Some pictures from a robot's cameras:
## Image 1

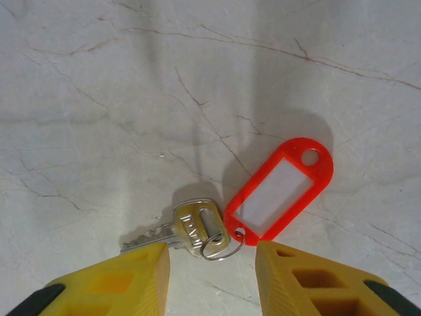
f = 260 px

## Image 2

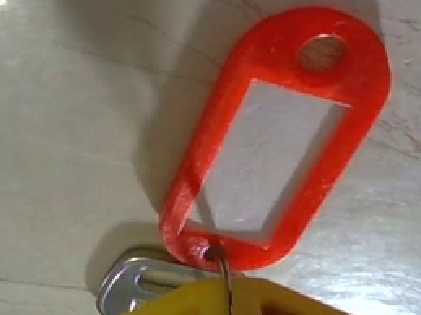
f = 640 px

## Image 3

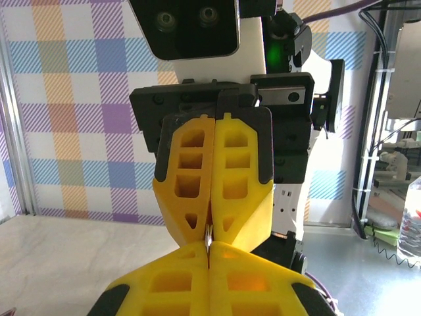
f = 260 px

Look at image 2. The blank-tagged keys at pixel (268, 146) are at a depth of 4 inches.
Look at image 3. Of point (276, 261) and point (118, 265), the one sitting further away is point (118, 265).
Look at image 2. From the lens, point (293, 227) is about 4 inches away.
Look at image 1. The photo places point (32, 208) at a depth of 5 inches.
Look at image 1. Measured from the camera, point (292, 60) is 3 inches away.
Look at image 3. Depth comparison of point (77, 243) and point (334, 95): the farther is point (77, 243).
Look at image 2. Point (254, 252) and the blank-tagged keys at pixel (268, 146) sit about 1 inch from each other.
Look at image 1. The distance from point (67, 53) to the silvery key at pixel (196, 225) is 3 inches.
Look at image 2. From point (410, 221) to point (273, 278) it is 1 inch.
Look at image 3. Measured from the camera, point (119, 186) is 32 inches away.
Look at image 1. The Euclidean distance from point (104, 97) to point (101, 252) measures 3 inches.
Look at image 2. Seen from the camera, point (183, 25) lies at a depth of 3 inches.
